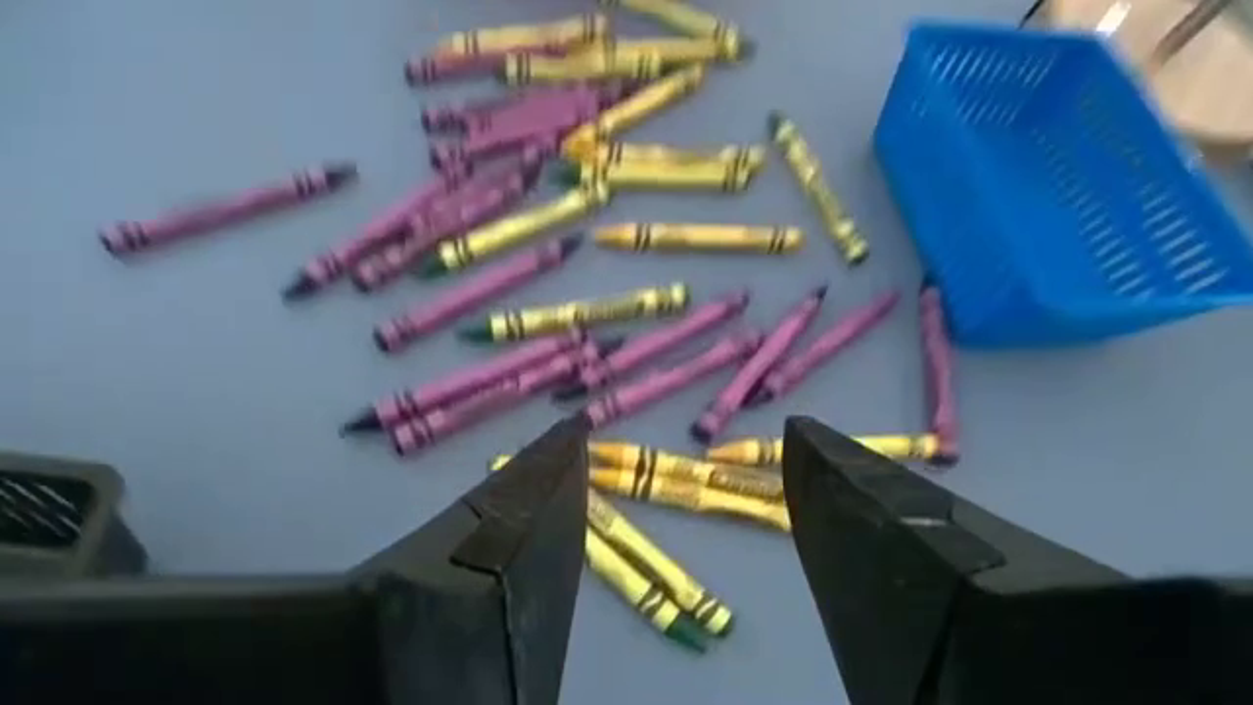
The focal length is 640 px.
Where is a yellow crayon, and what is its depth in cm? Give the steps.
Location: (633, 235)
Endpoints: (596, 234), (801, 240)
Size in the image = √((801 - 596)² + (240 - 234)²) = 205 px
Physical size ≈ 9.1 cm
Depth = focal length · physical size / size in the image = 640 · 9.1 / 205 = 28.4 cm
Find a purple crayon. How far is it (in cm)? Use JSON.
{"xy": [132, 235], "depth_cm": 23.0}
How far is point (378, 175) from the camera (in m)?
0.265
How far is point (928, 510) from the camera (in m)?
0.074
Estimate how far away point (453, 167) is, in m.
0.267
